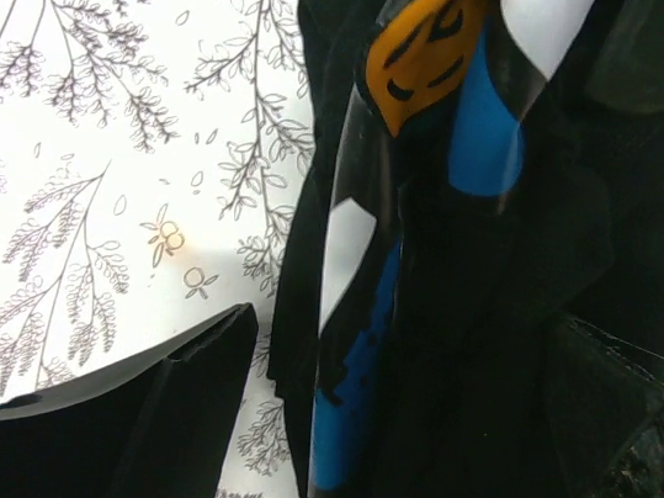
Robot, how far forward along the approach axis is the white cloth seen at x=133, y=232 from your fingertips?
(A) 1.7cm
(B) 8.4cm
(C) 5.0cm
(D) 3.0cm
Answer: A
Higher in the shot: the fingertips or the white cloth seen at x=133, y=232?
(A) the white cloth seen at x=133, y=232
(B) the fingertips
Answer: A
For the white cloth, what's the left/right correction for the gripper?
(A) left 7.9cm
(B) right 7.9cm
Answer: A
